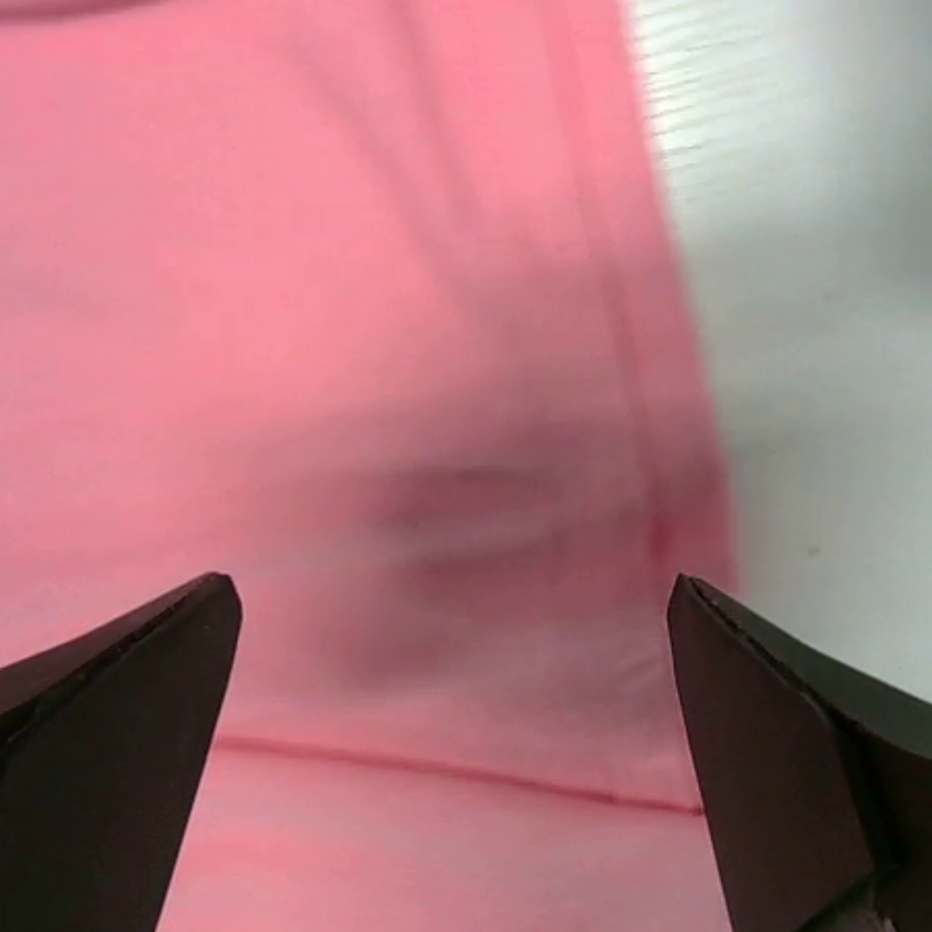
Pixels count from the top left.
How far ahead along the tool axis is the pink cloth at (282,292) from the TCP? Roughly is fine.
9 cm

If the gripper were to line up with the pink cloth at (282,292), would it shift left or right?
Left

